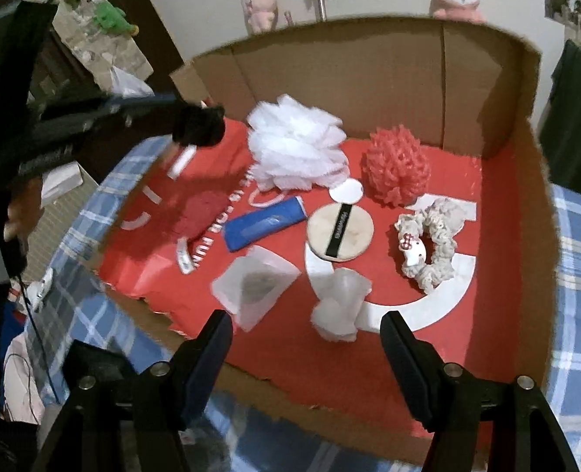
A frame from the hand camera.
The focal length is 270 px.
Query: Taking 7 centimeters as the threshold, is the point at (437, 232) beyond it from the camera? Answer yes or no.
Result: yes
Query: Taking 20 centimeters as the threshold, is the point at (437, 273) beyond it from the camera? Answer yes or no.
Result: no
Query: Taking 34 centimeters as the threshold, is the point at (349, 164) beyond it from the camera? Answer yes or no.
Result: no
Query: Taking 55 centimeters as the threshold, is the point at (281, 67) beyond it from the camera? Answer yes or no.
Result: no
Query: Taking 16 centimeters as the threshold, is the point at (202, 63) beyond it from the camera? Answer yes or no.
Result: yes
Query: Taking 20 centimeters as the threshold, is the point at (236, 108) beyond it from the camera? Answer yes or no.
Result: yes
